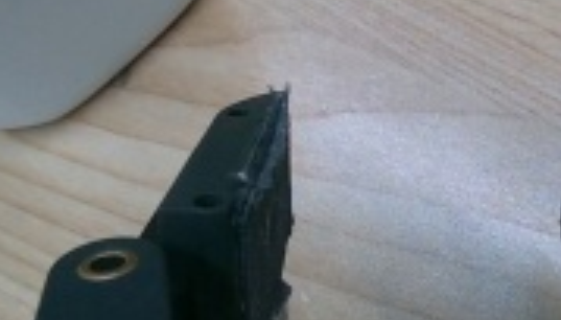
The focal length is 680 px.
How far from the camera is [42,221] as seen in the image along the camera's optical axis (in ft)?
0.488

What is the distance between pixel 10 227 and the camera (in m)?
0.150

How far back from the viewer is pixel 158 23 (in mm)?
157

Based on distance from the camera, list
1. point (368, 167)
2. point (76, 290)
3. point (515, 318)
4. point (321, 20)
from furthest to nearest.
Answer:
point (321, 20), point (368, 167), point (515, 318), point (76, 290)

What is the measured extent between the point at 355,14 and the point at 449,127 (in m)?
0.038

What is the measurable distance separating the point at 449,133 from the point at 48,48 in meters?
0.082

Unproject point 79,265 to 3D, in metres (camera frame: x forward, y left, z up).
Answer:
(0.071, 0.019, -0.010)

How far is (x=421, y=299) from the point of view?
121 millimetres

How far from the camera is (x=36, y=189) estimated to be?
0.502ft

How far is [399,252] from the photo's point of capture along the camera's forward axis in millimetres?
126

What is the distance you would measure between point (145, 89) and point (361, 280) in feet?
0.223

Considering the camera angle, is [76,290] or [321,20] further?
[321,20]

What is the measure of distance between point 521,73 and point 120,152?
8.7cm

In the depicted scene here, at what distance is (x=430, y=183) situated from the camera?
131 mm

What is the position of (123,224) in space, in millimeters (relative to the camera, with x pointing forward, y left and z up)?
(144, 31, -13)

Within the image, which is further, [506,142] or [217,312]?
[506,142]

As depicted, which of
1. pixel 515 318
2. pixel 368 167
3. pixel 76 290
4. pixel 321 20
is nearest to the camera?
pixel 76 290

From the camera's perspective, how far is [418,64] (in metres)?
0.145

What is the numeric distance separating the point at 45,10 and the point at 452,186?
0.279 ft

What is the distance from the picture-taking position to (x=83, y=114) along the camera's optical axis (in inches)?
6.30

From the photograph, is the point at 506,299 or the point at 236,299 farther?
the point at 506,299

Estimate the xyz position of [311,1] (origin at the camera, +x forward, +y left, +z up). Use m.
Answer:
(0.160, -0.008, 0.038)

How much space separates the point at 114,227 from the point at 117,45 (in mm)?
39
